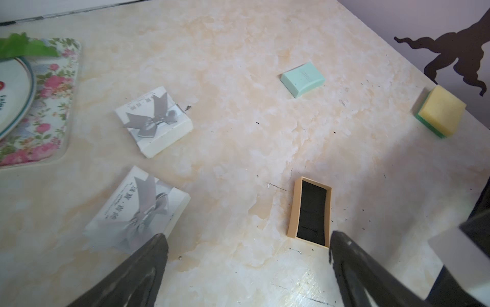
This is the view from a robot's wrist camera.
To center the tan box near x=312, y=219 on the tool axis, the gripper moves 9.0 cm to the right and 10.3 cm down.
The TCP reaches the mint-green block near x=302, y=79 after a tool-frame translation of 10.9 cm to the right, 4.5 cm up and 29.9 cm forward.
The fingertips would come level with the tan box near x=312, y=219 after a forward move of 10.8 cm.
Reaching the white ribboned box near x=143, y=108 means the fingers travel 14.4 cm to the left, 2.5 cm up and 17.4 cm forward.
